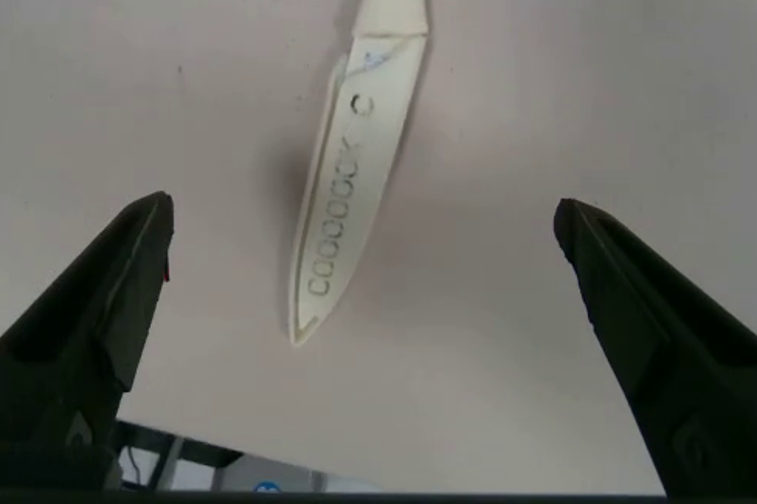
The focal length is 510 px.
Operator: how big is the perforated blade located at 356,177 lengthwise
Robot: roughly 0.102 metres
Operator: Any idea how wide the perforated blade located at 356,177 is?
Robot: roughly 0.024 metres
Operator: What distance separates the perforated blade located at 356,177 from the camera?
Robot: roughly 0.169 metres
